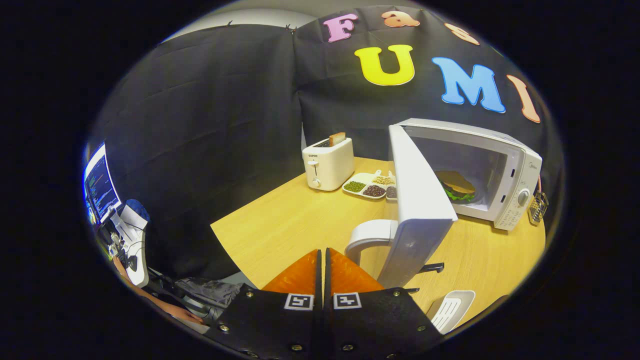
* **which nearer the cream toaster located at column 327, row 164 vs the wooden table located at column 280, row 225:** wooden table
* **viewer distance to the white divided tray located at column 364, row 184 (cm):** 55
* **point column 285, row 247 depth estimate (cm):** 35
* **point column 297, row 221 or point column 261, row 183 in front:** point column 297, row 221
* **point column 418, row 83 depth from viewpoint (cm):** 51
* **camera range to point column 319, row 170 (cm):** 52
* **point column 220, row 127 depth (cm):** 64
